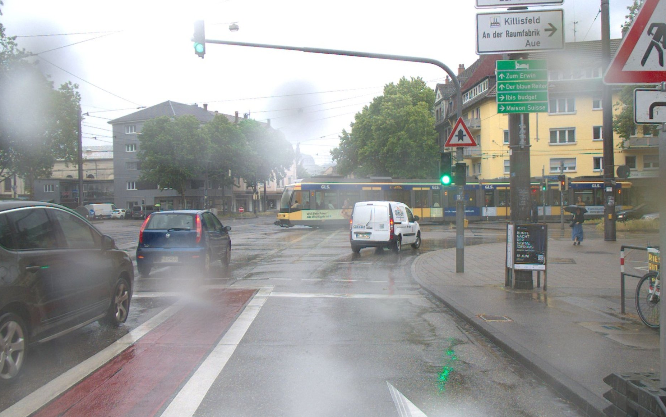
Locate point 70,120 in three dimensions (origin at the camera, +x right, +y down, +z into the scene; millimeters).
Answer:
(-33385, -10686, 74249)

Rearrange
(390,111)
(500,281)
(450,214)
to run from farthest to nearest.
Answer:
(390,111) > (450,214) > (500,281)

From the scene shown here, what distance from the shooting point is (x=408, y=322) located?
8048 mm

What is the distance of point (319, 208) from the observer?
3937cm

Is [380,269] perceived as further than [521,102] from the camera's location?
Yes

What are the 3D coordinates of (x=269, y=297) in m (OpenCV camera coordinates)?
(-1.10, 1.48, 10.12)

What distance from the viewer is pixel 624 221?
1327 inches

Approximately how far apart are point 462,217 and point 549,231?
33.2m

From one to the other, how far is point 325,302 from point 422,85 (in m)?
5.06

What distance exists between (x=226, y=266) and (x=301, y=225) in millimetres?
25949

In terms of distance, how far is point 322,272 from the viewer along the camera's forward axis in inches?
565

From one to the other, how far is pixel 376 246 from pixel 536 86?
983cm

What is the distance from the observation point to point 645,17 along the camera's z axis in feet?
12.3

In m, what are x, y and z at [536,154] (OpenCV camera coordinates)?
(4.08, -1.03, 11.59)

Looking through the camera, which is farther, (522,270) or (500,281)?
(500,281)

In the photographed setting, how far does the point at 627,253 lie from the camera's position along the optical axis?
8732 millimetres

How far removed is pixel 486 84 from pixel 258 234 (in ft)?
71.8

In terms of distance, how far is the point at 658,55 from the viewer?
3.76 metres

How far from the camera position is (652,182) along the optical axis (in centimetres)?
5353

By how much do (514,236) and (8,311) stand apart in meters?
9.31

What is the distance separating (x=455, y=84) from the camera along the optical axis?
1191 cm

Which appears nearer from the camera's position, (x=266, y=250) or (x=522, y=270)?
(x=522, y=270)

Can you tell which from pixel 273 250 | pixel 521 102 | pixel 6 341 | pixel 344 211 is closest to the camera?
pixel 6 341
